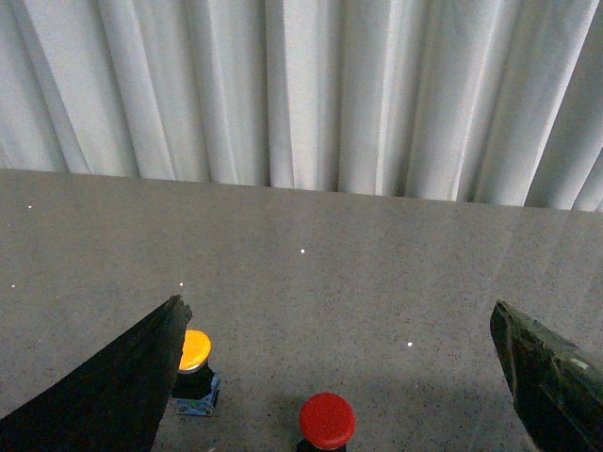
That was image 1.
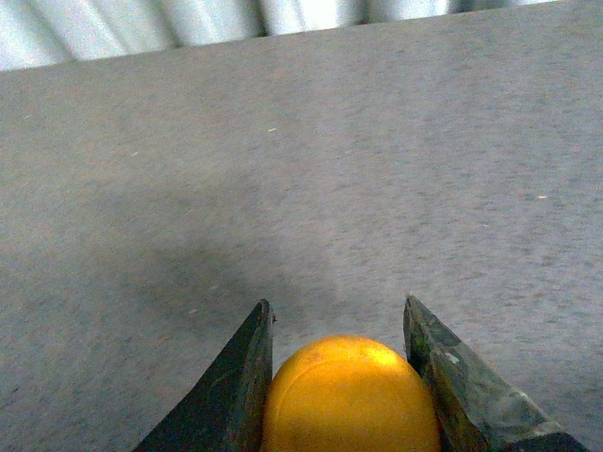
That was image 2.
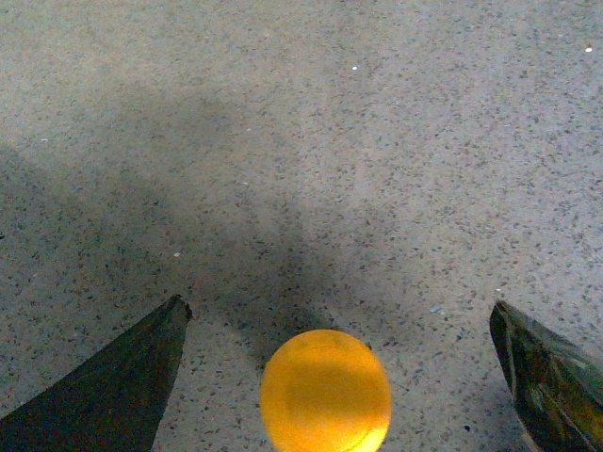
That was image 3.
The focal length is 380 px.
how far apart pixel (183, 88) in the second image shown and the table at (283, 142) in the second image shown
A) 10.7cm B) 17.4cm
B)
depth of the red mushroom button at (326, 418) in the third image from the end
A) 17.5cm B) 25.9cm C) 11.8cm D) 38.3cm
B)
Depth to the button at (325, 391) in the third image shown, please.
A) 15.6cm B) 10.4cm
B)
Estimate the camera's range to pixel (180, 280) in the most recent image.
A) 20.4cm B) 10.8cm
A)
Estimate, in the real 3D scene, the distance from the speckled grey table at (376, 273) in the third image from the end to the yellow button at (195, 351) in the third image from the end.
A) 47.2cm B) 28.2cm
B)
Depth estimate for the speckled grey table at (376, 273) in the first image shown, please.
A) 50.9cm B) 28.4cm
A)
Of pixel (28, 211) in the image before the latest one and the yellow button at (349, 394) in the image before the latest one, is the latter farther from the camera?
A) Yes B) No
B)
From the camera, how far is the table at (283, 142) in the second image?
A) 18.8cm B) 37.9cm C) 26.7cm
B)
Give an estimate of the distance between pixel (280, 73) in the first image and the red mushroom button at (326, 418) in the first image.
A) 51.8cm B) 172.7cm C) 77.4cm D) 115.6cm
A)
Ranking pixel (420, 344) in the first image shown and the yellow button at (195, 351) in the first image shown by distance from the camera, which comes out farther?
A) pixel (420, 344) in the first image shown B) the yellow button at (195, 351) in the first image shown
A)
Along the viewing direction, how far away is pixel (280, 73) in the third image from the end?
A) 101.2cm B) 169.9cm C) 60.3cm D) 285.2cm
C)
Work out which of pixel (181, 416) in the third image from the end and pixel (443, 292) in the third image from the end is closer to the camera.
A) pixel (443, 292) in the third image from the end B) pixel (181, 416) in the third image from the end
B)
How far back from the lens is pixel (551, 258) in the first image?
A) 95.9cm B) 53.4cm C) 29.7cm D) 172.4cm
B)
